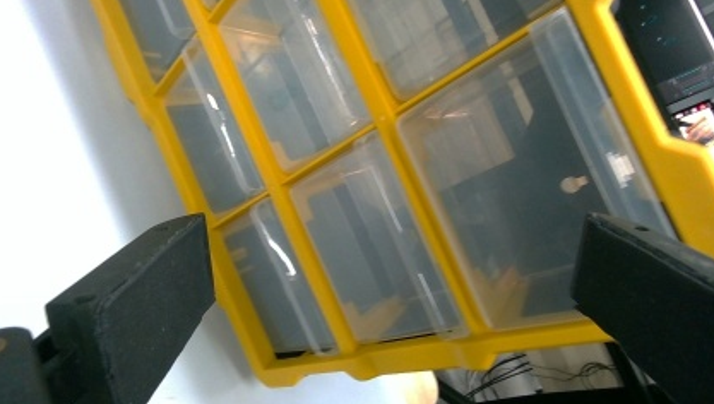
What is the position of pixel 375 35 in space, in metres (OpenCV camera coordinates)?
(0.010, -0.085, 0.188)

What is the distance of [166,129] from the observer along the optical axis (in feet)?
0.999

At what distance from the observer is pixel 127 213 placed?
0.924 feet

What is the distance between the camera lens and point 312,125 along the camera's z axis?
223mm

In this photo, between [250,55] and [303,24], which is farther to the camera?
[250,55]

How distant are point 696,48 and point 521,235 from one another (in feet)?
4.966

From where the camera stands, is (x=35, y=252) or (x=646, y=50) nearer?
(x=35, y=252)

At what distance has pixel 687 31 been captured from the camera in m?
1.188

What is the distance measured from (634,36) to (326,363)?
1558mm

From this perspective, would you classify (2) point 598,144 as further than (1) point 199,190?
No

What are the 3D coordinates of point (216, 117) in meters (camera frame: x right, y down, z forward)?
(-0.096, -0.058, 0.255)

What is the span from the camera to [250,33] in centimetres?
23.5

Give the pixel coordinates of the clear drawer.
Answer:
(511, 177)

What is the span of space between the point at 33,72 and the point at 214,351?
0.247m

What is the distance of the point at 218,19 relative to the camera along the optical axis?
0.246 metres

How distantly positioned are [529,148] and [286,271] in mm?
167

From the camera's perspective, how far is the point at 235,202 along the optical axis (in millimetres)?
284

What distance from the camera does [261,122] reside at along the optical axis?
9.73 inches
